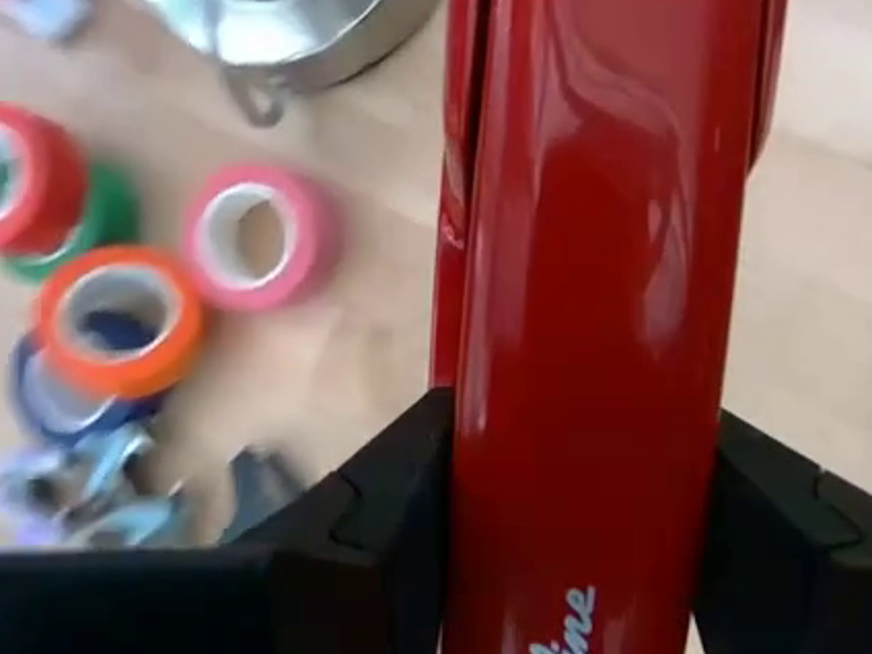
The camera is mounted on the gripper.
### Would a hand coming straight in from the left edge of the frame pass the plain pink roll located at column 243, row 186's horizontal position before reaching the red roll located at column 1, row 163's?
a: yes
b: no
b

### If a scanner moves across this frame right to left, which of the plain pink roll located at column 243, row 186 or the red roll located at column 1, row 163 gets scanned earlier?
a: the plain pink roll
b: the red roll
a

